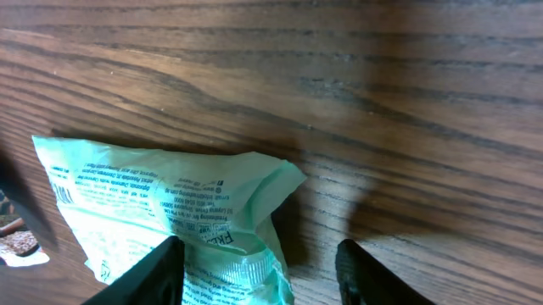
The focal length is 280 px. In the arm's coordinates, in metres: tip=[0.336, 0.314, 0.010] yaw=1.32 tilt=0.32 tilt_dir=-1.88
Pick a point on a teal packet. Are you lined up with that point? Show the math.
Teal packet: pixel (140, 195)
Where the gripper would land: (268, 252)
Gap right in the picture ≈ -0.042 m
Gap up in the picture ≈ 0.020 m
Picture right, in the arm's axes = (cos(yaw), sin(yaw)) = (cos(1.32), sin(1.32)) = (0.248, 0.969)
Picture up, in the arm's axes = (-sin(yaw), cos(yaw)) = (-0.969, 0.248)
Move = gap right × picture right + gap up × picture up = -0.042 × (0.248, 0.969) + 0.020 × (-0.969, 0.248) = (-0.030, -0.036) m
Target = tip + move = (0.336, 0.314) + (-0.030, -0.036) = (0.306, 0.278) m
Distance to move = √((-0.030)² + (-0.036)²) = 0.047 m
Lined up (within 0.02 m)? 0.047 ≥ 0.02, so no
